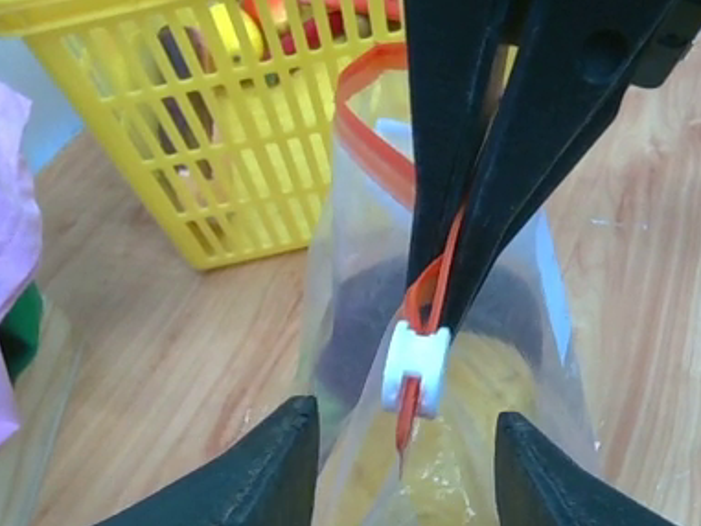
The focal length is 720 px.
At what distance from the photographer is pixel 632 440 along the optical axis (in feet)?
1.289

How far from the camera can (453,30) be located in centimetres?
12.5

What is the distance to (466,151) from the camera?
138 millimetres

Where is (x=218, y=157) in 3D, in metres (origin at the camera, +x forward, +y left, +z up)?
(0.479, 0.085, 0.067)

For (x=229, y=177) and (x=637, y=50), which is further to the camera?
(x=229, y=177)

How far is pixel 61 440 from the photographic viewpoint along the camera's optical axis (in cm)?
47.9

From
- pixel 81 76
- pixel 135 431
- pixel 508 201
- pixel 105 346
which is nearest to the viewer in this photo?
pixel 508 201

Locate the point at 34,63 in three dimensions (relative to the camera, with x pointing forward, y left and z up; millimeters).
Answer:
(738, 305, 192)

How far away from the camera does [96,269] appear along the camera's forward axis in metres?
0.601

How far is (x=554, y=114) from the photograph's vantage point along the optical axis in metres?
0.127

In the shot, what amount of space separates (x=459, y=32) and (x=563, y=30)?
0.018 m

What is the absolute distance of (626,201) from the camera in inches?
21.00

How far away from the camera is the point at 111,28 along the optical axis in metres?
0.403

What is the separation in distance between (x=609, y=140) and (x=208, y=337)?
357mm

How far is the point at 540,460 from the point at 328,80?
372 mm

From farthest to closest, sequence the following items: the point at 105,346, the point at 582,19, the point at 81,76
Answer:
the point at 105,346
the point at 81,76
the point at 582,19

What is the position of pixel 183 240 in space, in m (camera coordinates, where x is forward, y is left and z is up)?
(0.532, 0.120, 0.016)

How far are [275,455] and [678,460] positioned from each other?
0.341m

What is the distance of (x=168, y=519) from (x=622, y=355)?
0.402 m

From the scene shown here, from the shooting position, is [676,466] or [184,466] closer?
[676,466]

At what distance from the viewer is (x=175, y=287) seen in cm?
56.5

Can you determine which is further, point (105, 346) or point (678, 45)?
point (105, 346)

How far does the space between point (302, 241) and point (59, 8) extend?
0.227 metres
